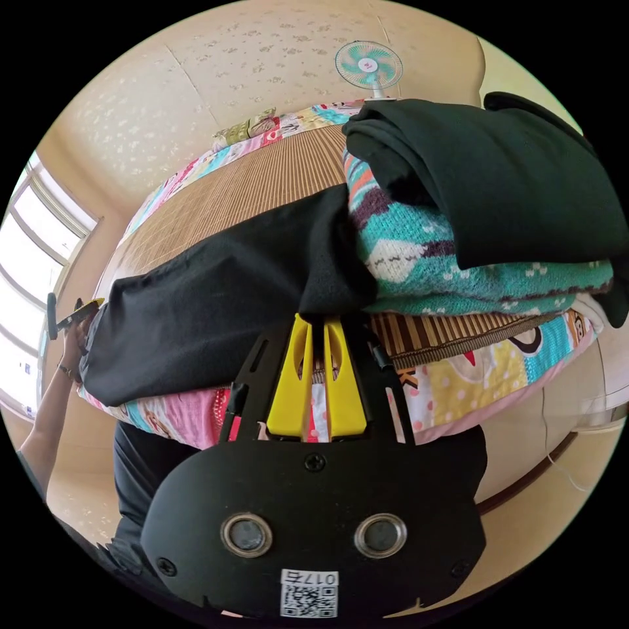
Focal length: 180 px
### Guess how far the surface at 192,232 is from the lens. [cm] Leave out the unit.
32.8

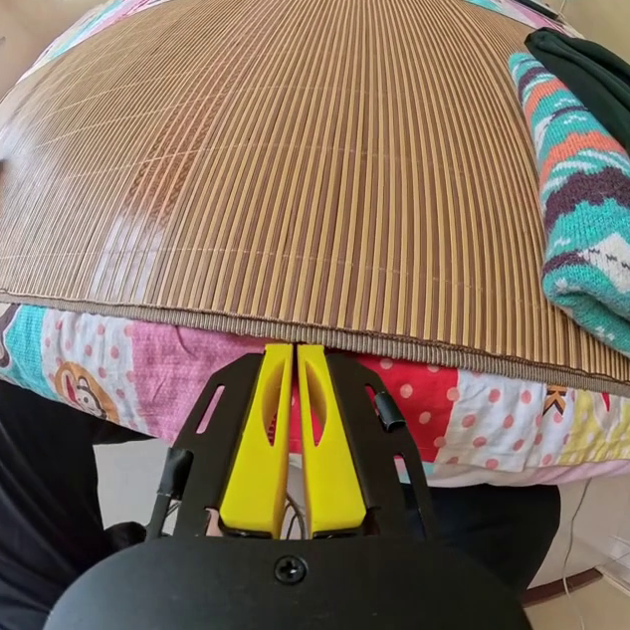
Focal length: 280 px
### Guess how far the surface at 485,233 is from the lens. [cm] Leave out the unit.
16.4

